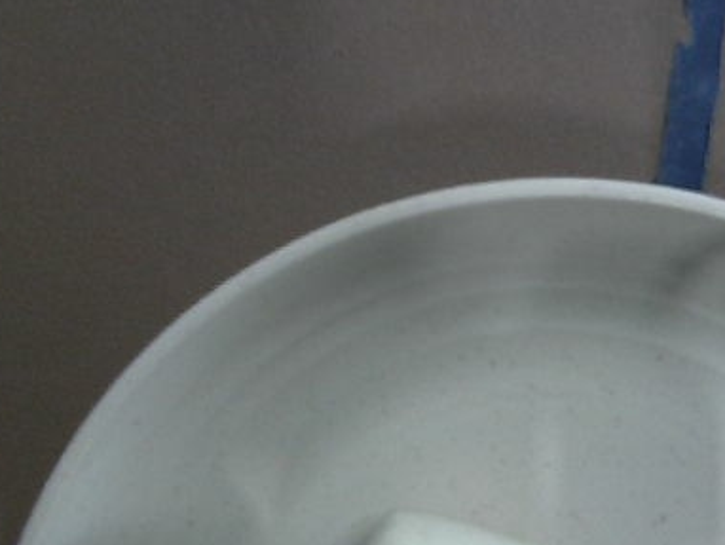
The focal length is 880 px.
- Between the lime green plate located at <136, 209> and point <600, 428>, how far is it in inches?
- I can't tell, because I don't see any lime green plate.
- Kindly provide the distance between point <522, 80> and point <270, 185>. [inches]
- Close to 2.1 inches.
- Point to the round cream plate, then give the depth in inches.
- <420, 242>, 6.3 inches
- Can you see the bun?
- nope
